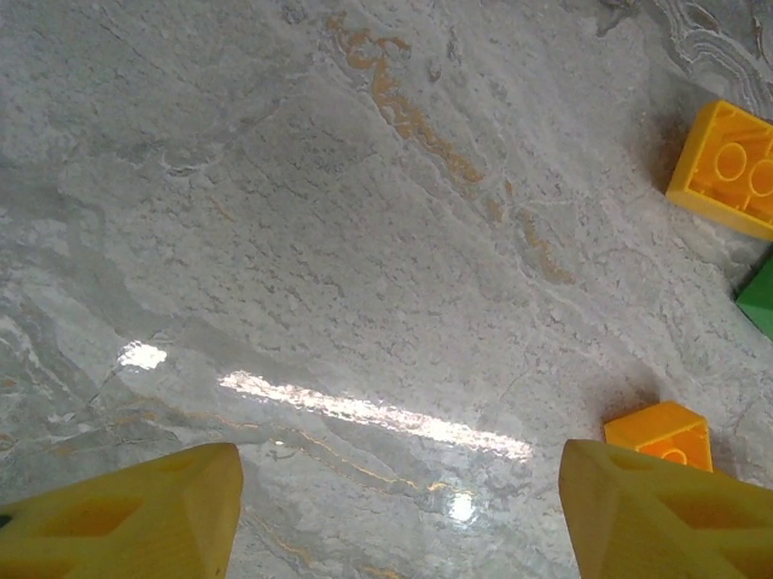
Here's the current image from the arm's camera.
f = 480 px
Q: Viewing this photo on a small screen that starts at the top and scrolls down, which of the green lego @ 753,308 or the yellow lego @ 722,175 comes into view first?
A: the yellow lego
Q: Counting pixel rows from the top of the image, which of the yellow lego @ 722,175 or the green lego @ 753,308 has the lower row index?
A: the yellow lego
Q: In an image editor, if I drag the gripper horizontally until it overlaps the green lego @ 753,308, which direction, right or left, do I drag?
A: right
